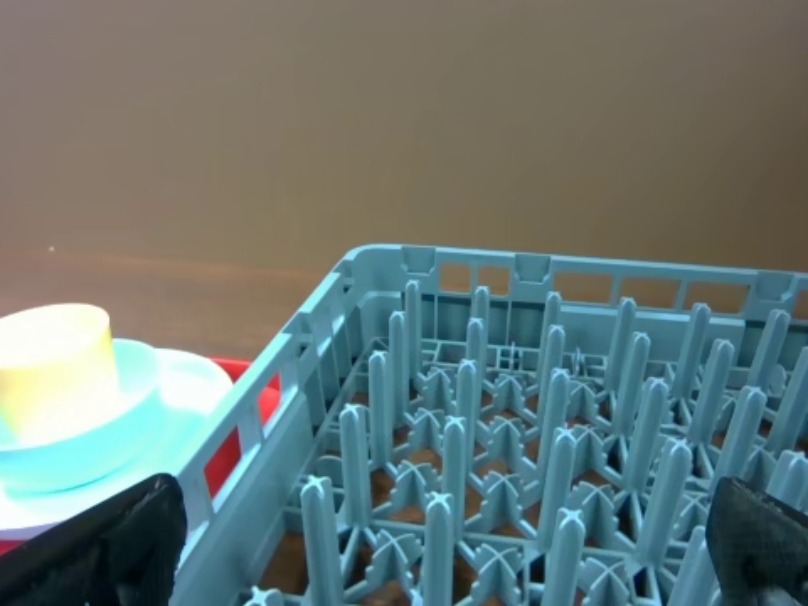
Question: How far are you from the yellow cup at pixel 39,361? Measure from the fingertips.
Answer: 311 millimeters

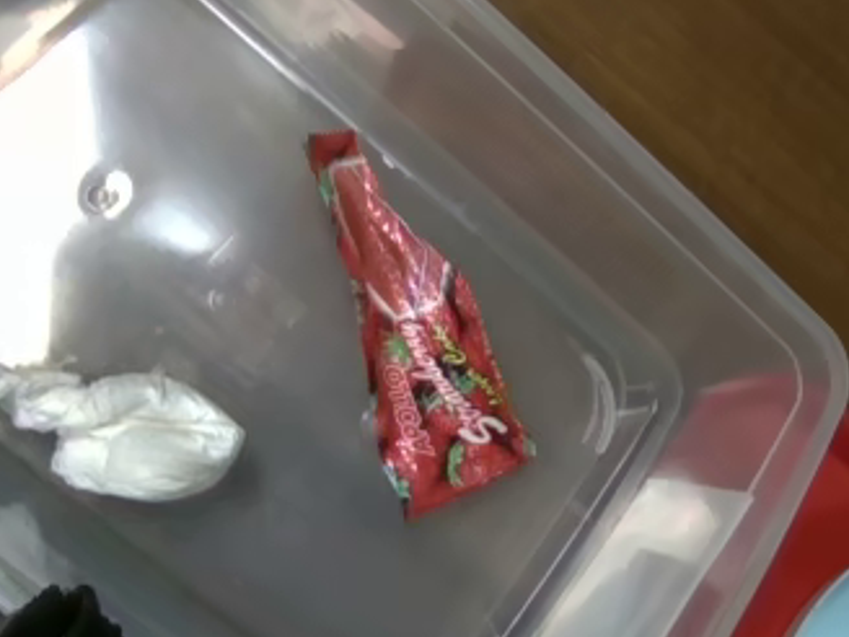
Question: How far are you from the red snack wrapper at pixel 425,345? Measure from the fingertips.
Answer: 205 millimeters

